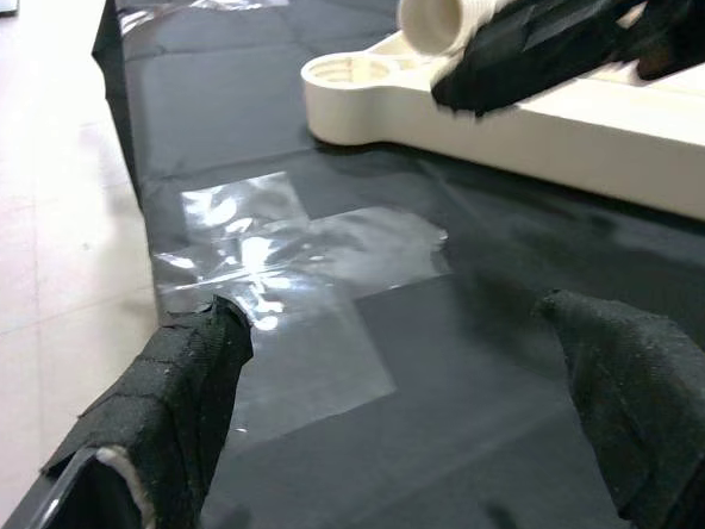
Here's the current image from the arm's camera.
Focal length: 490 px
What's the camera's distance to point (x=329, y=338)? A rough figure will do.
The camera sees point (x=329, y=338) at a depth of 19 cm.

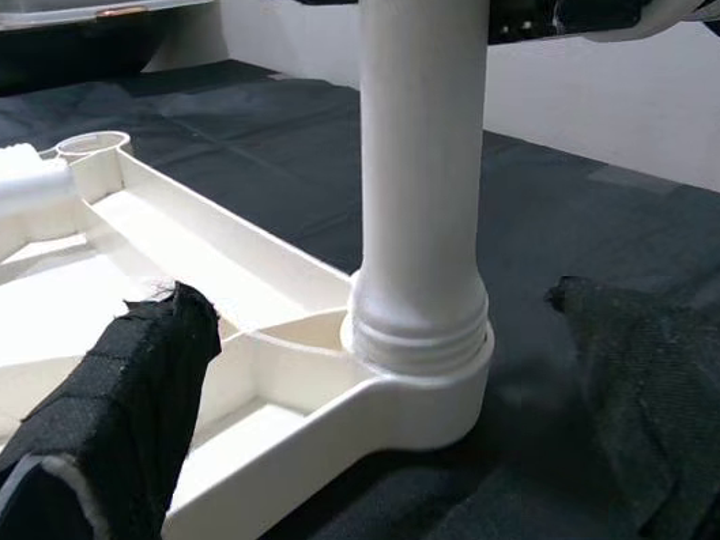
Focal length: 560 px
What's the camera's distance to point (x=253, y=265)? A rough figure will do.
The camera sees point (x=253, y=265) at a depth of 31 cm.

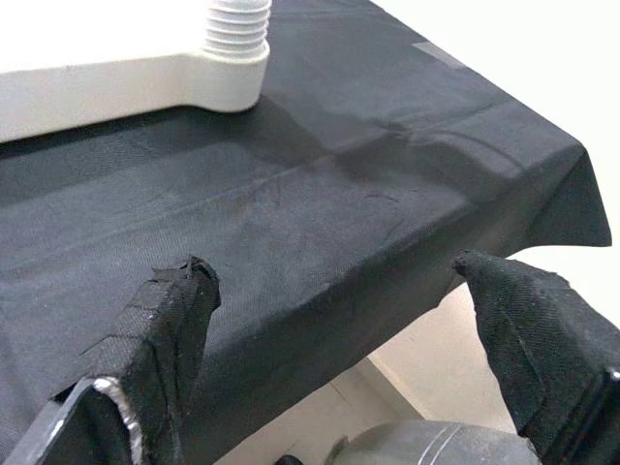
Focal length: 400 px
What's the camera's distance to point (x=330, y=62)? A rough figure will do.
The camera sees point (x=330, y=62) at a depth of 39 cm.

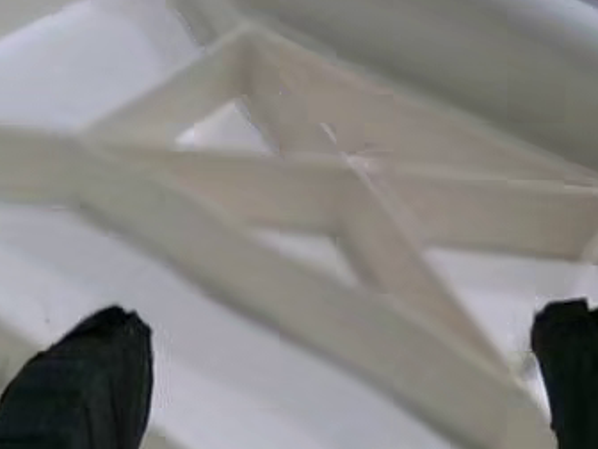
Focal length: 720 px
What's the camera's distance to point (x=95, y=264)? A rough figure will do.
The camera sees point (x=95, y=264) at a depth of 18 cm.

